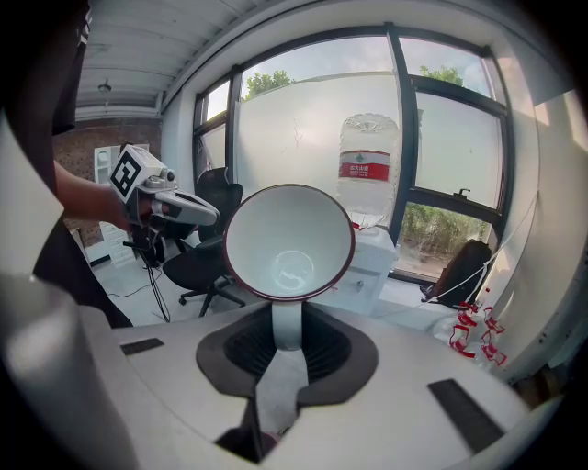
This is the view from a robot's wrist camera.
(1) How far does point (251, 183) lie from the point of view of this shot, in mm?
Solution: 1507 millimeters
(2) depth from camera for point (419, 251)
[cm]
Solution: 90.3 centimeters
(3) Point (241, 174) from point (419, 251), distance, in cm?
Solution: 197.7 centimeters
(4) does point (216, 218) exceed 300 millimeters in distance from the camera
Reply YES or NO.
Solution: NO
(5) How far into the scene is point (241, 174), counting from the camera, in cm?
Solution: 154.4 centimeters
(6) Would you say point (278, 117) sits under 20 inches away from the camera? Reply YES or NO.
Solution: NO
